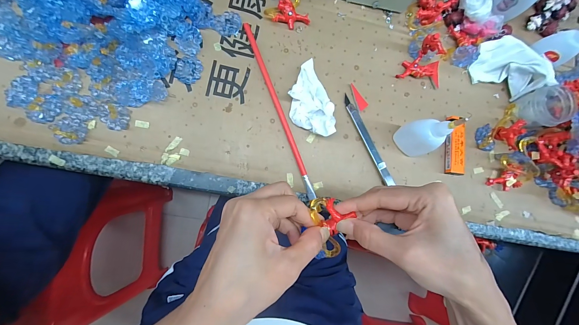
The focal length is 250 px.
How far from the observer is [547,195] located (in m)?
0.368

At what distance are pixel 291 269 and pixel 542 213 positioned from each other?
16.21 inches

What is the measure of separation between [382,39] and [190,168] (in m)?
0.319

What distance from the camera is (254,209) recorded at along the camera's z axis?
17.4 centimetres

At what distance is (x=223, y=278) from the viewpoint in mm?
167

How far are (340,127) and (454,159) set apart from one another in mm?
161

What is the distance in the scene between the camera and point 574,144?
0.319 m

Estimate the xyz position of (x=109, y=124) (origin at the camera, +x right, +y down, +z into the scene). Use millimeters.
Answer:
(-213, -45, 299)

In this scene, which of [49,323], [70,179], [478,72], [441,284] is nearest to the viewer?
[441,284]

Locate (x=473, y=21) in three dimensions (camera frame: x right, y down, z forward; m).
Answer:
(0.258, -0.197, 0.353)

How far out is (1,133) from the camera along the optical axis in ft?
0.944

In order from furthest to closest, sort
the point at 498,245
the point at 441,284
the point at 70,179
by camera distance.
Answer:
the point at 498,245, the point at 70,179, the point at 441,284

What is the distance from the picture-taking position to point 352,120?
1.115 ft

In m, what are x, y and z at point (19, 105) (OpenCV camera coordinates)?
(-0.307, -0.065, 0.287)

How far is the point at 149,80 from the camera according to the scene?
303 millimetres

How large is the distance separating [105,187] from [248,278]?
0.471 metres

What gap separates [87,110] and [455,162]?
1.537 feet

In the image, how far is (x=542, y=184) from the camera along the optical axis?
36.7cm

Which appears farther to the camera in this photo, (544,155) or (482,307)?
(544,155)

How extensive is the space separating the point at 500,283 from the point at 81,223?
3.216 feet

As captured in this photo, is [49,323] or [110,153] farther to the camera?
[49,323]

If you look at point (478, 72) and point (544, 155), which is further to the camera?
point (478, 72)

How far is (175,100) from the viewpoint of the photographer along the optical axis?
0.314 meters
